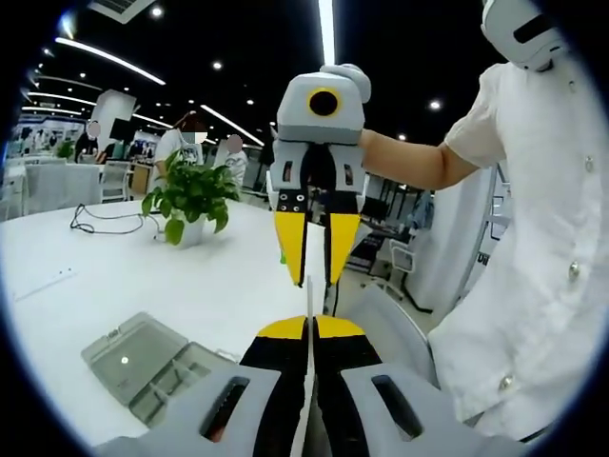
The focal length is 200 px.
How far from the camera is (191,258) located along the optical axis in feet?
1.779

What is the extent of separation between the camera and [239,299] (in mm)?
436

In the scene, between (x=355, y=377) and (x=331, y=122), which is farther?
(x=331, y=122)

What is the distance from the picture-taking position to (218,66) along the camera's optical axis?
2615mm

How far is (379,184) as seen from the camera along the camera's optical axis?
14.685ft

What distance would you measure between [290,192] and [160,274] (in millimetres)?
466

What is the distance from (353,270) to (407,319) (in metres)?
2.723

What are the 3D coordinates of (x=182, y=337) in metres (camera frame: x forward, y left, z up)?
(0.223, 0.190, -0.165)

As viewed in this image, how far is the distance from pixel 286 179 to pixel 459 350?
0.216 meters

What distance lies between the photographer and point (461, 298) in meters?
1.054

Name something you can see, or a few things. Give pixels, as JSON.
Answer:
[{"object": "clear divider", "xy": [309, 301]}]

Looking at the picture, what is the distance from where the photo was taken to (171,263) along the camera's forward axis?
471 mm

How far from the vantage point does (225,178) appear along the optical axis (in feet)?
2.082

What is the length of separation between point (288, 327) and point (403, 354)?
0.221 m

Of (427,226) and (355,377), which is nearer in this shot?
(355,377)

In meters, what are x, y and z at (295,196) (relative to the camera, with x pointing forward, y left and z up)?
(0.143, 0.010, 0.022)

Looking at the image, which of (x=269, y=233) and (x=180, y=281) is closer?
(x=180, y=281)

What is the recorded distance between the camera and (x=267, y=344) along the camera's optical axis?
0.244 ft
